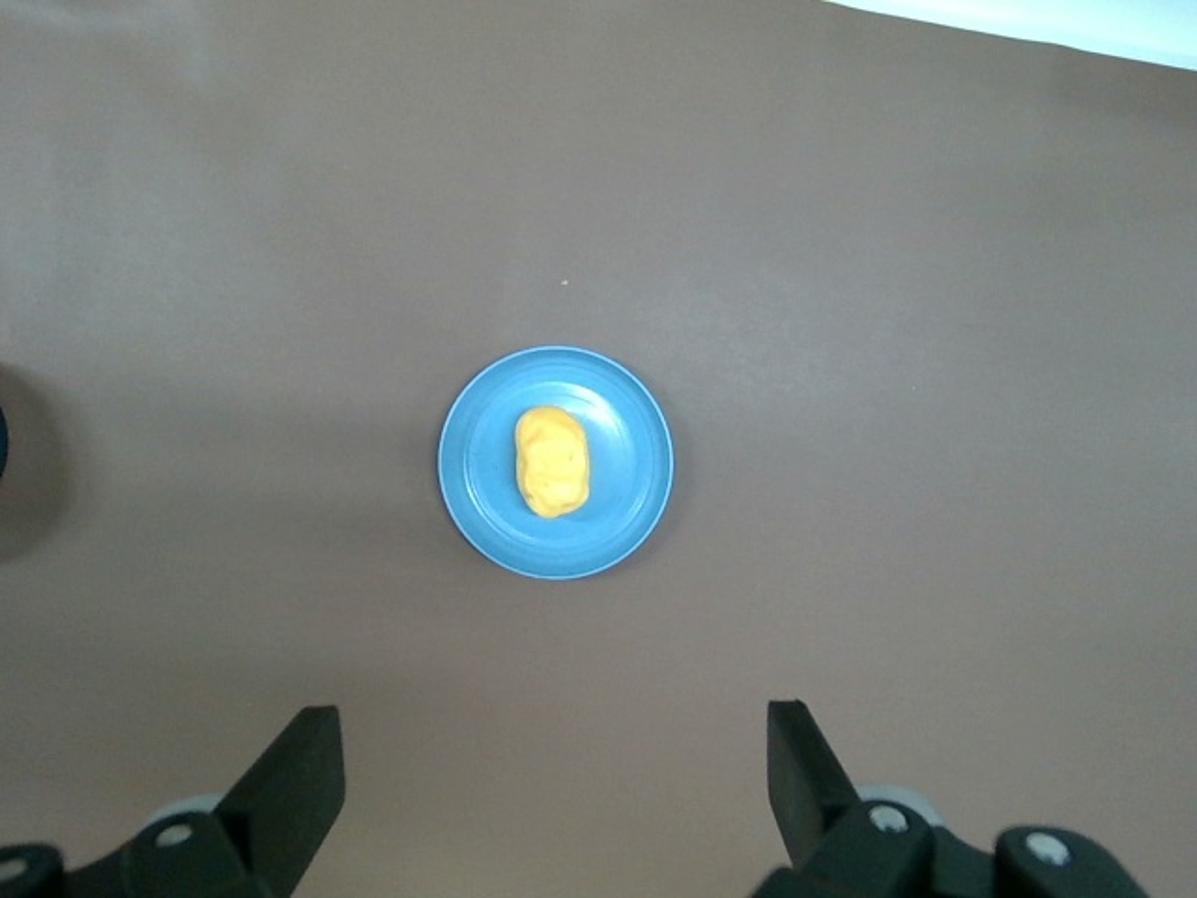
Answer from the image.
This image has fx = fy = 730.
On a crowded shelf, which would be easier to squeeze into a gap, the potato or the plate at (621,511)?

The potato.

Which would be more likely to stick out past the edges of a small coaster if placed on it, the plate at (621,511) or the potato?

The plate.

